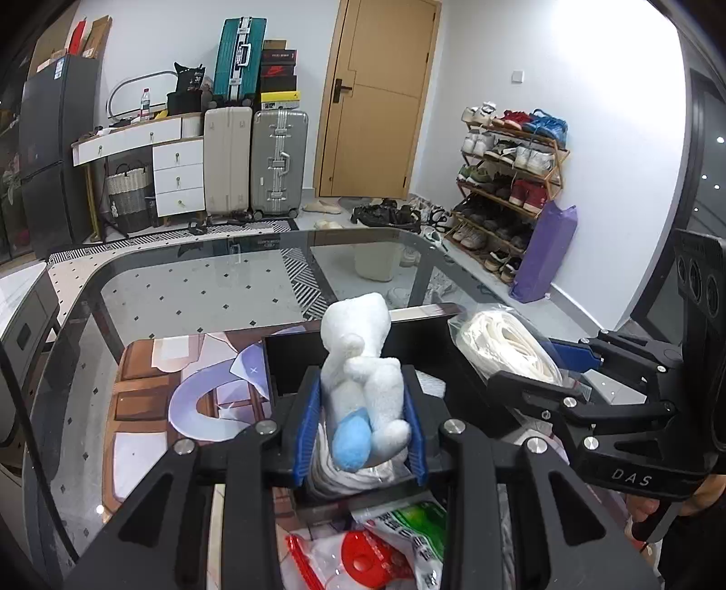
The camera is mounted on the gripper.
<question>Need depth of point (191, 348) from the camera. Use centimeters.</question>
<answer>Roughly 24.9 centimeters.</answer>
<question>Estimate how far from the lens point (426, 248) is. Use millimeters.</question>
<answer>The camera is 572 millimeters from point (426, 248).</answer>
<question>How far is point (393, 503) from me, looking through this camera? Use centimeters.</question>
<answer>Roughly 14.5 centimeters.</answer>
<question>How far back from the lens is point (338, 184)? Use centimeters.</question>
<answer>229.1 centimeters, roughly.</answer>
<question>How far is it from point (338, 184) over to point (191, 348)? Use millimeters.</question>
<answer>Just about 2311 millimeters.</answer>
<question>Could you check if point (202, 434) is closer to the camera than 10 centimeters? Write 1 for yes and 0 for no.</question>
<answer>0</answer>
